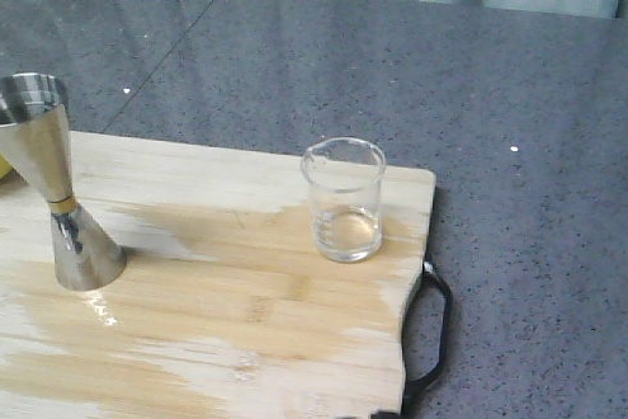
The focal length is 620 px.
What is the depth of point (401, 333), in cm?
35.0
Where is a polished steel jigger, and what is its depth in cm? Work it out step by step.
Pixel: (53, 177)
Edges: (0, 79), (116, 278)
Size in the image = √((116 - 0)² + (278 - 79)²) = 230 px
Actual size ≈ 12.2 cm
Distance = focal length · actual size / size in the image = 620 · 12.2 / 230 = 32.9 cm
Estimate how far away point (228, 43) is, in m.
0.60
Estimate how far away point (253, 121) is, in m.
0.52
